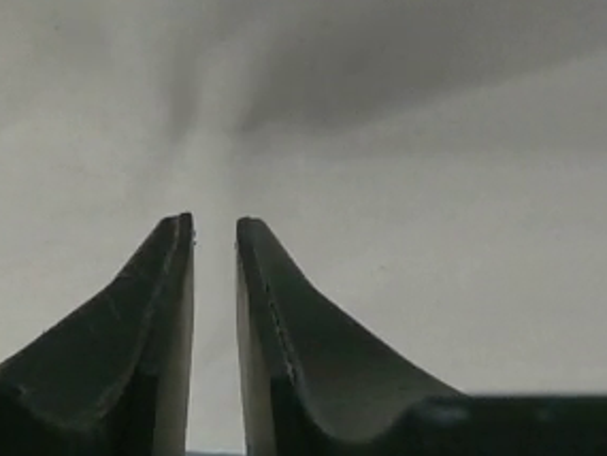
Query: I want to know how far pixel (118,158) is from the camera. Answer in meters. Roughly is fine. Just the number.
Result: 0.17
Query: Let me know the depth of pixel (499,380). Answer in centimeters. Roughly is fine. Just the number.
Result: 25
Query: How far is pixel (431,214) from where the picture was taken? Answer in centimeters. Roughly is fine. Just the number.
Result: 18
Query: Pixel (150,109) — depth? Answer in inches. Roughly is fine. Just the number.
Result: 6
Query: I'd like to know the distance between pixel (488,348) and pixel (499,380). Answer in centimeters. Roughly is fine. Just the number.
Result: 2
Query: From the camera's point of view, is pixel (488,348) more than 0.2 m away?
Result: Yes.
